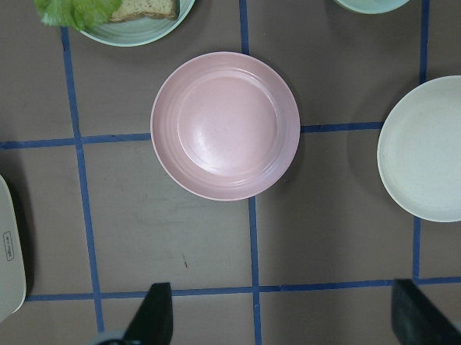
Q1. What distance along the pointing axis separates the jaws from the pink plate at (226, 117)? In centimetres, please. No need to be exact. Digits only.
A1. 36

Q2. In the gripper's own coordinates, how far up or down is the pink plate from its approach axis? In centimetres, please. No need to be exact.
A2. up by 8

Q3. how far is the pink plate off the gripper centerline, left or right? In centimetres, please. No need to be exact.
A3. left by 5

